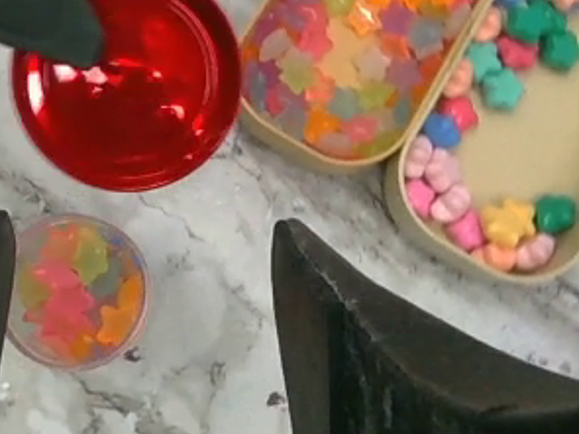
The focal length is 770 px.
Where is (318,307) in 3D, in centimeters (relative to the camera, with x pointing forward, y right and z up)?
(10.8, 0.4, -1.2)

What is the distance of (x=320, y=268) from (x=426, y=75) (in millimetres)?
327

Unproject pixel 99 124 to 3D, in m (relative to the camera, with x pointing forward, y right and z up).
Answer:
(0.213, -0.054, 0.026)

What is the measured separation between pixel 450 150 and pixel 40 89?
0.933 ft

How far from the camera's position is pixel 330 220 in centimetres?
43.9

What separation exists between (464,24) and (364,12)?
0.058 metres

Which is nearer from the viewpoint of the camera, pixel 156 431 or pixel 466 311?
pixel 156 431

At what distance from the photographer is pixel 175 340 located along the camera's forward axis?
1.375 feet

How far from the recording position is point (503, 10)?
0.442 metres

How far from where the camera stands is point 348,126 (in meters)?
0.431

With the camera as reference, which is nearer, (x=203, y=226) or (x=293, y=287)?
(x=293, y=287)

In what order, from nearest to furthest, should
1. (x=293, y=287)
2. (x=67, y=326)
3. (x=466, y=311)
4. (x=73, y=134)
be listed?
(x=293, y=287)
(x=73, y=134)
(x=67, y=326)
(x=466, y=311)

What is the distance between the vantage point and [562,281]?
0.451 meters

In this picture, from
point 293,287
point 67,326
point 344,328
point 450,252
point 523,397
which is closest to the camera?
point 523,397

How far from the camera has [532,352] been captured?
0.444 m

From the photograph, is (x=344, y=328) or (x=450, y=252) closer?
(x=344, y=328)

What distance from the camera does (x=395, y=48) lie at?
440mm

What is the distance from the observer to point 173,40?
0.213 meters

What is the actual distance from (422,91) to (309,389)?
1.073 feet

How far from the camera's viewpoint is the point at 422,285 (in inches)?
17.37

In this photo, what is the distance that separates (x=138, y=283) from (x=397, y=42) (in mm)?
203

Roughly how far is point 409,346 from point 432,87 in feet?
1.096

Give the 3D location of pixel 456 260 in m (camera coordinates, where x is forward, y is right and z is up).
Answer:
(0.414, 0.083, -0.021)
